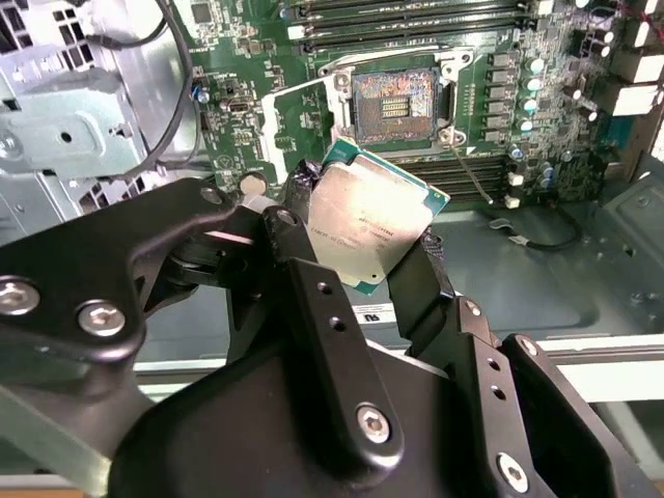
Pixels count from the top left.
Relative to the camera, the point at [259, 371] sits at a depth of 7.1 cm.
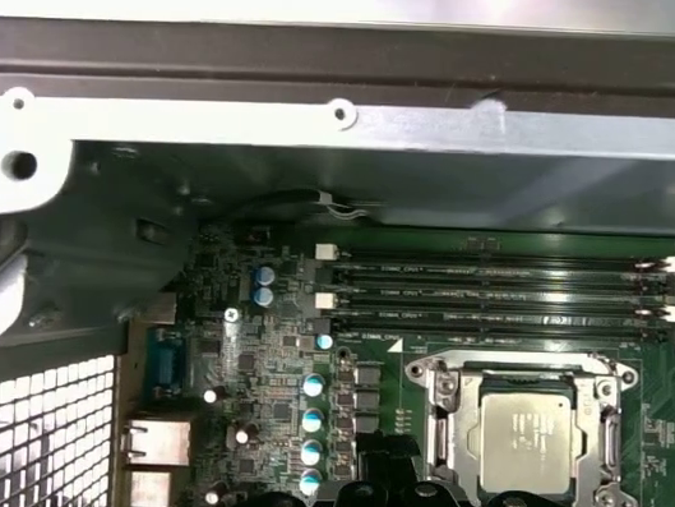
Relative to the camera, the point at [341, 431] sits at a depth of 21.9 cm.
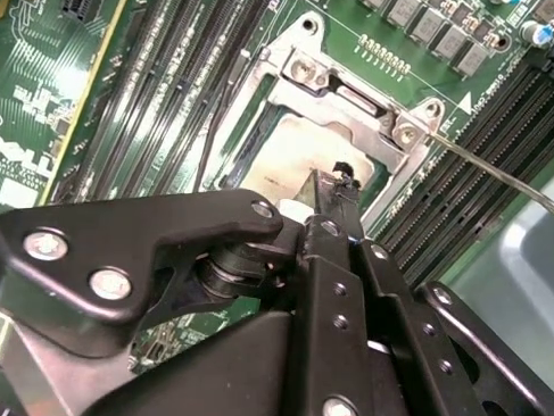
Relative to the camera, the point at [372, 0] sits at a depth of 14.6 cm.
